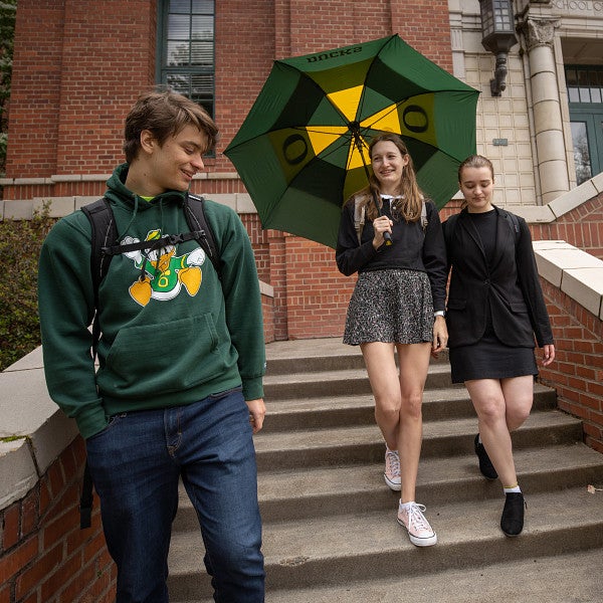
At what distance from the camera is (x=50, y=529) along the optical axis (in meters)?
1.73

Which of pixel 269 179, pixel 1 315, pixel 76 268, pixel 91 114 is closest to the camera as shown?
pixel 76 268

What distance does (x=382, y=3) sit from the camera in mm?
7480

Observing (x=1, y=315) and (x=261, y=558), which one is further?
(x=1, y=315)

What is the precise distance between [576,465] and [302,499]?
1.85 m

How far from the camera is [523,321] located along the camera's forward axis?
8.34 feet

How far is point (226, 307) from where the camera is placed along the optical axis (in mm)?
1719

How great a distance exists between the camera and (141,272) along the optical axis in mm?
1520

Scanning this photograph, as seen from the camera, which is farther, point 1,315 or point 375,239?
point 1,315

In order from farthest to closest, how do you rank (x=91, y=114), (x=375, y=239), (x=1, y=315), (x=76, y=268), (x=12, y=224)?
(x=91, y=114) → (x=12, y=224) → (x=1, y=315) → (x=375, y=239) → (x=76, y=268)

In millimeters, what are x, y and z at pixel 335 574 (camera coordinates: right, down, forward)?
(180, 1456, 2389)

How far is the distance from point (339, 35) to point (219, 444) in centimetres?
750

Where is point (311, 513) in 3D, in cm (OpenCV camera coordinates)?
(6, 132, 279)

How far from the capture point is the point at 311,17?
23.5ft

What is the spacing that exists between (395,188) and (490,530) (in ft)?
6.66

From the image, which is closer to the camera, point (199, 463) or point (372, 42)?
point (199, 463)

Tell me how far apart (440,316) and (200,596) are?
1.97m

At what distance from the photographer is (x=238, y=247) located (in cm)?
171

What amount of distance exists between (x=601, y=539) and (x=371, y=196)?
2.37m

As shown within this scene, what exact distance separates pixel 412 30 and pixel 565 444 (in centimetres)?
687

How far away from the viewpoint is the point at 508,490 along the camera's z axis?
2527 mm

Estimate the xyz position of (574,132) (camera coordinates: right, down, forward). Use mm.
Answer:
(5241, -3253, 8602)

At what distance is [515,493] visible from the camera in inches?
99.0
